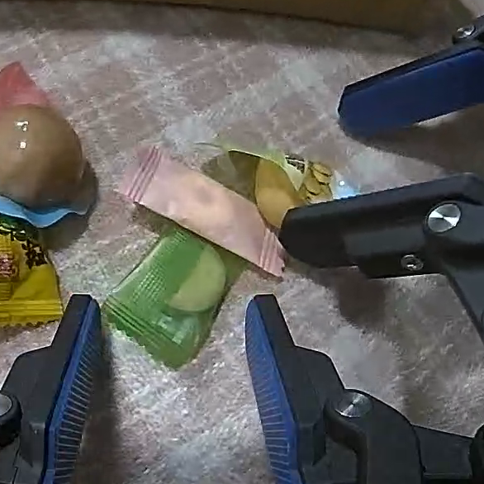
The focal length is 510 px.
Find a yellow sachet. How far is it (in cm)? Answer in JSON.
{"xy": [9, 279], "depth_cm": 11.5}
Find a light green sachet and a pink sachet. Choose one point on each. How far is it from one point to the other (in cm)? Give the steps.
Light green sachet: at (165, 306), depth ≈ 12.5 cm
Pink sachet: at (155, 182), depth ≈ 13.8 cm
Gap across the image ≈ 3.1 cm
Depth gap = 13.8 - 12.5 = 1.3 cm
Straight-line distance = √(gap across the image² + depth gap²) = √(3.1² + 1.3²) = 3.4 cm
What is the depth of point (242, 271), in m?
0.134
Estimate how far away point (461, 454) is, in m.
0.066
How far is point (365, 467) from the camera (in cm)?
6.4
